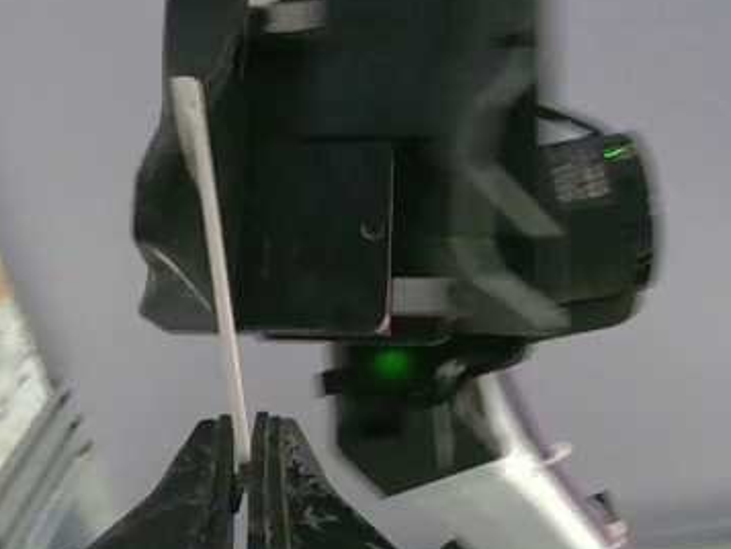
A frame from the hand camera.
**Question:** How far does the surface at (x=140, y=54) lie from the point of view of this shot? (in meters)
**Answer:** It's about 0.72 m away.

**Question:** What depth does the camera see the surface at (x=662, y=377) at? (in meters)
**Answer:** Its depth is about 0.82 m.

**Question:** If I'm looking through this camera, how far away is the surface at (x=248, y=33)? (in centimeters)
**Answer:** It's about 23 cm away.

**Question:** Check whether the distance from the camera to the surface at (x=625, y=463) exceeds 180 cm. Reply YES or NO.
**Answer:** NO

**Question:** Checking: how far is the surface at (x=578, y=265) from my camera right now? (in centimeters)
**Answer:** It's roughly 30 cm from the lens.

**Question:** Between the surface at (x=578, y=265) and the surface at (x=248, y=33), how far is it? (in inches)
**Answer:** Straight line: 5 in.

